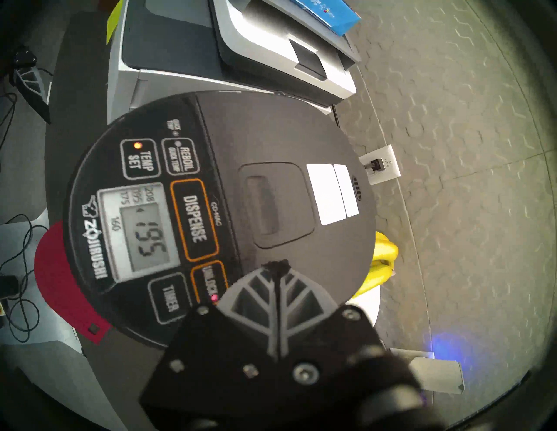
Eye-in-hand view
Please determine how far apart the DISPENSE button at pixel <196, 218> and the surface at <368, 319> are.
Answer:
about 9.4 centimetres
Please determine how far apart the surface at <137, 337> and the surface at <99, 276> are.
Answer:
about 3.4 centimetres
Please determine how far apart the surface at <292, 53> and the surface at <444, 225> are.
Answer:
about 42.8 centimetres
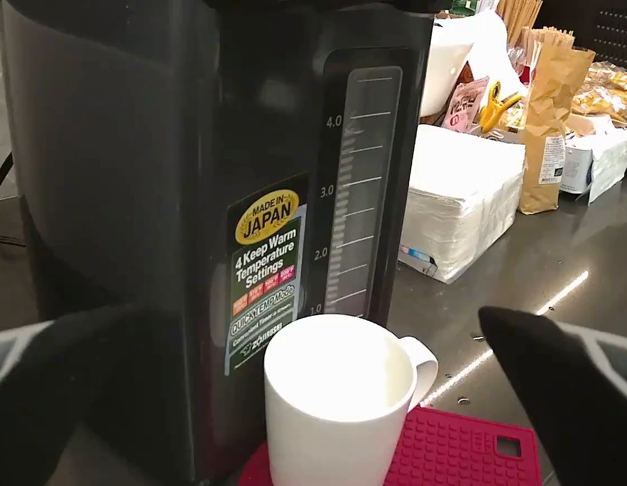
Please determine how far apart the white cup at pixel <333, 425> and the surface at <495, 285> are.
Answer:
about 33.5 centimetres
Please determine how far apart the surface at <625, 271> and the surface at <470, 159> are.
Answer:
about 21.2 centimetres
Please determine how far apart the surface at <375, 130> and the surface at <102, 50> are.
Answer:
about 14.7 centimetres
